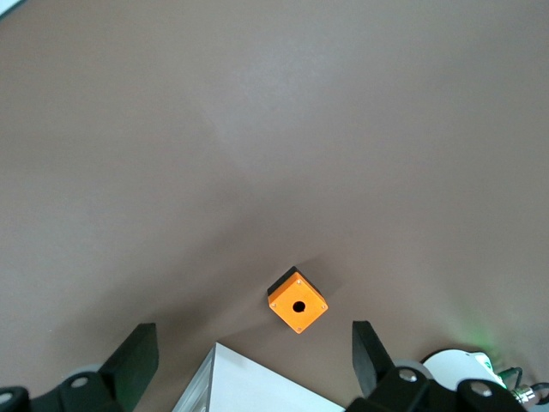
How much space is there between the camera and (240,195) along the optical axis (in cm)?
58.1

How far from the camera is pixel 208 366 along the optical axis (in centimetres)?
58.5

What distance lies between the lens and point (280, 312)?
1.851 ft

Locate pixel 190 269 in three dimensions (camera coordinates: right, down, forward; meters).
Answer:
(-0.155, 0.111, 0.599)

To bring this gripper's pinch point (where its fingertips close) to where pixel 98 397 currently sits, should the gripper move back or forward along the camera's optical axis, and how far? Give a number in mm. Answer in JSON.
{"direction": "back", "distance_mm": 67}

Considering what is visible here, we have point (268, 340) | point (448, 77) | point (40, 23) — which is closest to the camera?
point (40, 23)

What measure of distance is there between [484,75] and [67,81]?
0.700 metres

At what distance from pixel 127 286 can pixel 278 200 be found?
313 millimetres

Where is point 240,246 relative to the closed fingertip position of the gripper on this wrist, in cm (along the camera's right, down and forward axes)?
(-5.4, 1.1, 43.5)

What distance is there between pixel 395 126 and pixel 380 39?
146mm

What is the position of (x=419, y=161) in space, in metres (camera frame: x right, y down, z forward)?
(0.258, -0.082, 0.596)

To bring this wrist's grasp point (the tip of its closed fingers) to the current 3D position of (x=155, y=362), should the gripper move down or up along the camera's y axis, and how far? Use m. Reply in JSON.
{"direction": "down", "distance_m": 0.038}

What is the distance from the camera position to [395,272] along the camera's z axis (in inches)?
24.97

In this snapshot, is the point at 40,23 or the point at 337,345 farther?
the point at 337,345

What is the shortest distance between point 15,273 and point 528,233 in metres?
0.952

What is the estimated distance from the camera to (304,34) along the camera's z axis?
0.539 m

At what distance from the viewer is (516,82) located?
1.912ft

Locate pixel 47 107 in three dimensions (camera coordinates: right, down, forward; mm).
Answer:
(-368, -160, 529)

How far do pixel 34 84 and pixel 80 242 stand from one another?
26.4 cm

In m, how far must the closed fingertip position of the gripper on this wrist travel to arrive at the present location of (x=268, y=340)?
0.513

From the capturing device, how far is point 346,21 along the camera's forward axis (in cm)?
54.1

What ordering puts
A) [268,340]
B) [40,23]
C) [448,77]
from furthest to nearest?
[268,340] → [448,77] → [40,23]

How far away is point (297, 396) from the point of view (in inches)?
24.37

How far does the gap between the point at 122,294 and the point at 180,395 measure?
233 mm

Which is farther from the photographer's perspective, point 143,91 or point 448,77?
point 448,77

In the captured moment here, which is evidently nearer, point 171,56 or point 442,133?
point 171,56

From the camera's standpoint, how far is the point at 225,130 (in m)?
0.559
